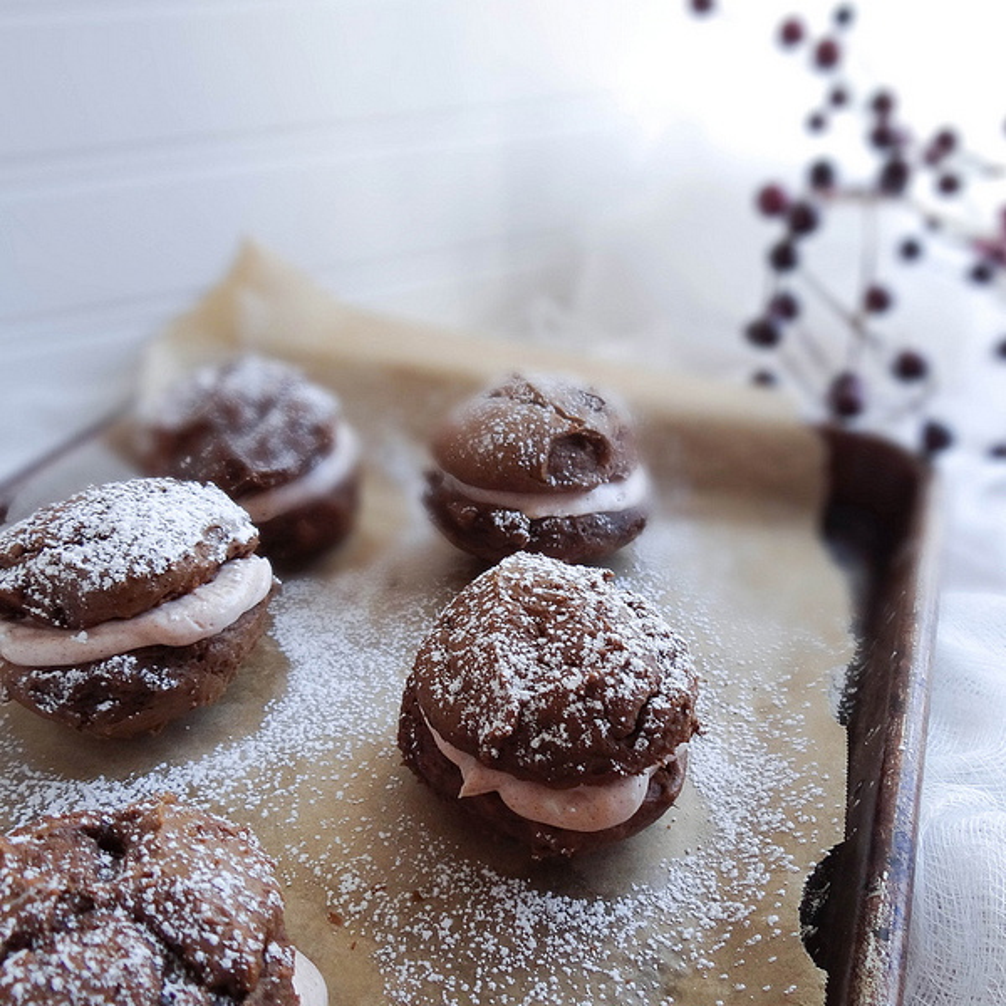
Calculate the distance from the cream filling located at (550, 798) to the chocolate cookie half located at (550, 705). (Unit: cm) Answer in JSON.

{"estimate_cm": 2.0}

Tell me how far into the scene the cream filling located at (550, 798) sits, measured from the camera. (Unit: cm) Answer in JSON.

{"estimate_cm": 33.2}

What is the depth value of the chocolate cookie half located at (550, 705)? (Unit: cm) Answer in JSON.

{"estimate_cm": 32.8}

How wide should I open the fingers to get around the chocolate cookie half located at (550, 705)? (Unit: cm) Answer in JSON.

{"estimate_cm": 6.0}

